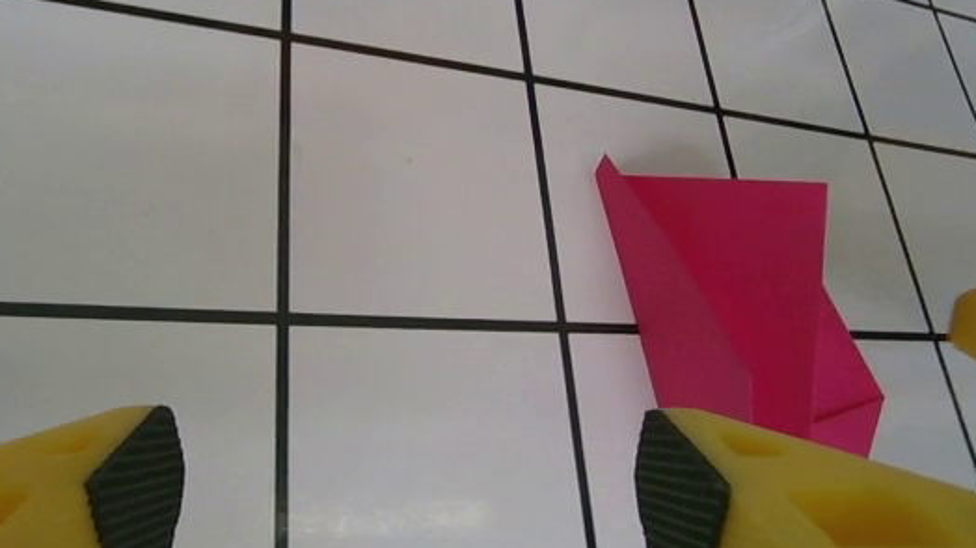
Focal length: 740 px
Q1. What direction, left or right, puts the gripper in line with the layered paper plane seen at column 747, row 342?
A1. Looks like right.

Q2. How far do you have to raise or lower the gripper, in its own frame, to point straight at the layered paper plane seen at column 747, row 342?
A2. Shift 3 in down.

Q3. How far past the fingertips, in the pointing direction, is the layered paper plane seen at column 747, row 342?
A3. 5 in ahead.

